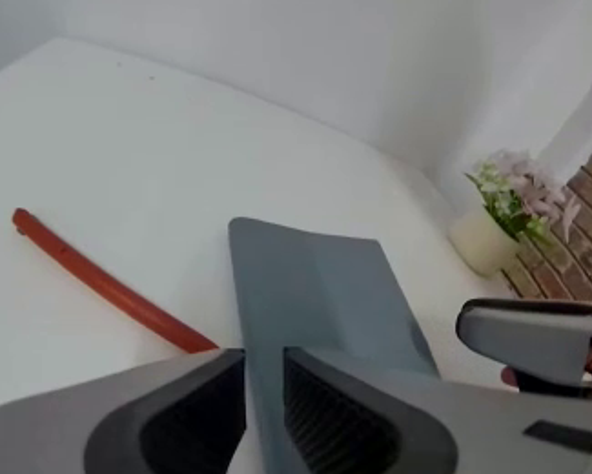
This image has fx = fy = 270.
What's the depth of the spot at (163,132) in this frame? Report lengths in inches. about 9.6 inches
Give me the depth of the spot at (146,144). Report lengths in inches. about 8.7 inches
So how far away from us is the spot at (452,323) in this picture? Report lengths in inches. about 11.5 inches
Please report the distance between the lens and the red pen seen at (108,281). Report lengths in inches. about 5.0 inches
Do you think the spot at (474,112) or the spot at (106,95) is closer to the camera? the spot at (106,95)
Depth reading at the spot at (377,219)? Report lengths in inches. about 14.1 inches
